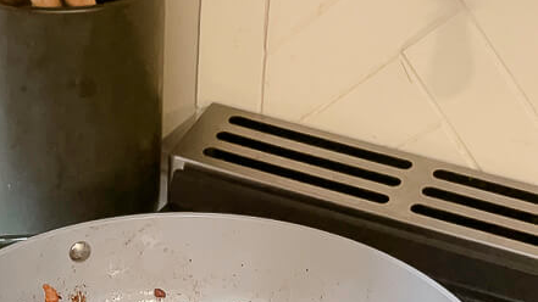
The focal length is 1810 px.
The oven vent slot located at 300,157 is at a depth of 92 centimetres.
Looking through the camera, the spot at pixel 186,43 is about 95 centimetres away.
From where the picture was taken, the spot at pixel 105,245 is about 87 centimetres away.
